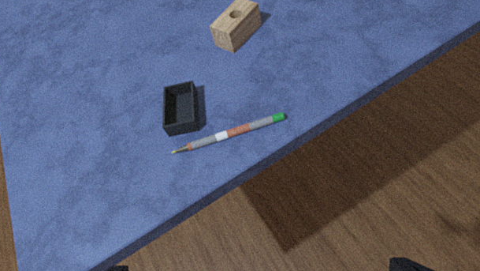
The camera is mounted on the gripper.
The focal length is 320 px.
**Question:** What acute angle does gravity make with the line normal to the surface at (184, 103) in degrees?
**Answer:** about 0°

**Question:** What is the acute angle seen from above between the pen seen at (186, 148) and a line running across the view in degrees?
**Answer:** about 15°

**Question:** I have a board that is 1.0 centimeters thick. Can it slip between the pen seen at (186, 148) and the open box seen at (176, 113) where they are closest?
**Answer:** yes

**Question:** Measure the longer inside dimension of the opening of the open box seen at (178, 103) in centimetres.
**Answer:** about 6.2 centimeters

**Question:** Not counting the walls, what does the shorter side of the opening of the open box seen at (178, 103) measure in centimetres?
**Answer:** about 3.6 centimeters

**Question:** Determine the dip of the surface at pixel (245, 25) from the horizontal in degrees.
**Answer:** about 90°

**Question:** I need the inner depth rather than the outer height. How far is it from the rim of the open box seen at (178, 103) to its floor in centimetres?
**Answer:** about 2.0 centimeters

